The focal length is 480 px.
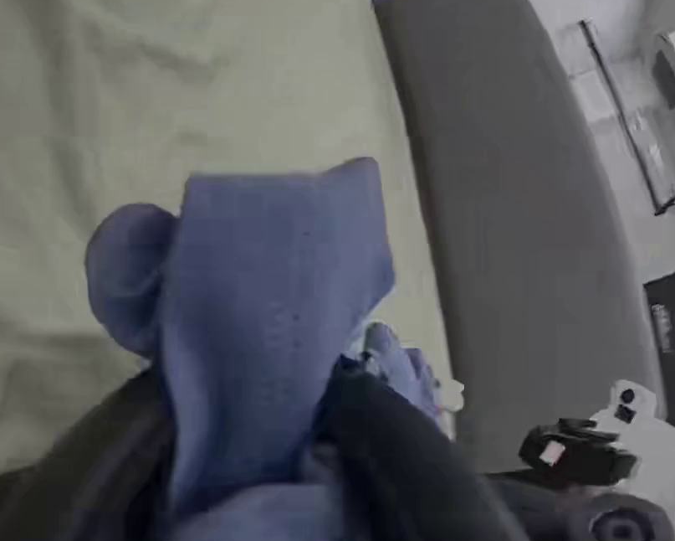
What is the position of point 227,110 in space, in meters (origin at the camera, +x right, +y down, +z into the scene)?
(-0.081, -0.118, 0.332)

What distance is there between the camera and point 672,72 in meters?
4.583

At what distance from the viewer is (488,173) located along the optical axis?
3.949 feet

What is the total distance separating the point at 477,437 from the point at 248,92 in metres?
1.003

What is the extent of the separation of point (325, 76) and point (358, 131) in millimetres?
135

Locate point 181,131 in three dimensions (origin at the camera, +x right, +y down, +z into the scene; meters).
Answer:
(-0.095, -0.083, 0.271)

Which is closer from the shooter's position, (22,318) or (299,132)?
(22,318)

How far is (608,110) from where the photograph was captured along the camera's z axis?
8.479 metres

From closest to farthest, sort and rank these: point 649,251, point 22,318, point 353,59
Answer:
1. point 22,318
2. point 353,59
3. point 649,251

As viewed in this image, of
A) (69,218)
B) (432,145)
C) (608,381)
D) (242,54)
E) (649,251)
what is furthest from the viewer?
(649,251)

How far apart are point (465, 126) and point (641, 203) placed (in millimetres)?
8444

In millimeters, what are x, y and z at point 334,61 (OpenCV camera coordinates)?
(2, -314, 673)

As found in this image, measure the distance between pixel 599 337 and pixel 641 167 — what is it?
882.7 centimetres

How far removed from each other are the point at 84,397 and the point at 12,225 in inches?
2.98

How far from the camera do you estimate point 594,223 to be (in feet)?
3.573

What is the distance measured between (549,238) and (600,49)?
1027.6cm

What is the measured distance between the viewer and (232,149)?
1.080 feet

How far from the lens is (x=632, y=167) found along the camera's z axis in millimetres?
7982

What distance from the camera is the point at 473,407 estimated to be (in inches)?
43.99

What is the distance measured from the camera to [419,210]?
1.223 meters

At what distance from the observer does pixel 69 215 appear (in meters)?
0.181

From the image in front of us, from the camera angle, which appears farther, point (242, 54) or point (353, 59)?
point (353, 59)

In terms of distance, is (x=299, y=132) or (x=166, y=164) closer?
(x=166, y=164)
